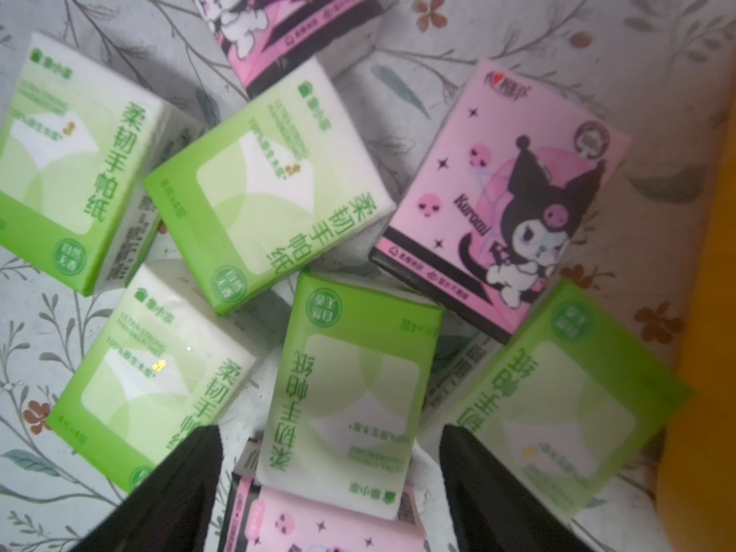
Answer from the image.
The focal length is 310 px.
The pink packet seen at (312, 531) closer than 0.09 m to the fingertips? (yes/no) yes
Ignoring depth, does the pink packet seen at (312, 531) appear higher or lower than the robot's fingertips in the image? lower
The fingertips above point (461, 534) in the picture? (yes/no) yes
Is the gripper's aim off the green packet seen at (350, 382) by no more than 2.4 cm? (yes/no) yes
